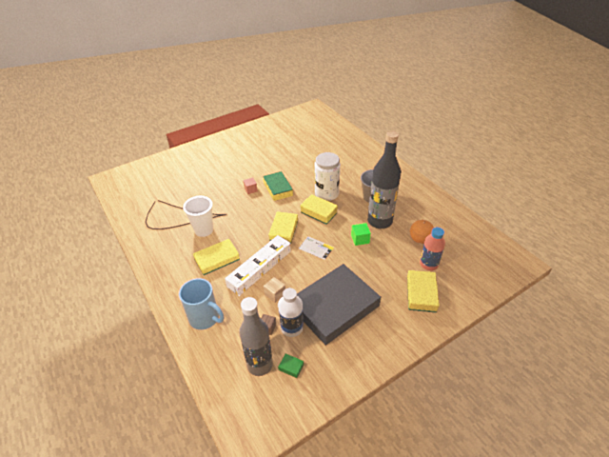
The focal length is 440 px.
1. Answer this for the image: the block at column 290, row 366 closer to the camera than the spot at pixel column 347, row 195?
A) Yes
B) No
A
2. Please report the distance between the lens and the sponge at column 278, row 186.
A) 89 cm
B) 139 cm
B
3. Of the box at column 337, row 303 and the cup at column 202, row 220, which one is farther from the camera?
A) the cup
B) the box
A
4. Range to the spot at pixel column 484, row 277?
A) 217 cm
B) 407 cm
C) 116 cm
C
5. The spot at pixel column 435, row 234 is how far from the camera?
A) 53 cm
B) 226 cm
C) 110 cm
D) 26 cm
C
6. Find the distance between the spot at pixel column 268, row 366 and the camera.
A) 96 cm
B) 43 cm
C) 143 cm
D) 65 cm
A
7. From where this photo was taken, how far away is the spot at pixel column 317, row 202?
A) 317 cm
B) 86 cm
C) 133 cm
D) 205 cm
C
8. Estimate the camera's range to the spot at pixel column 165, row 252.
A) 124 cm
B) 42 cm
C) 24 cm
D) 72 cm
A
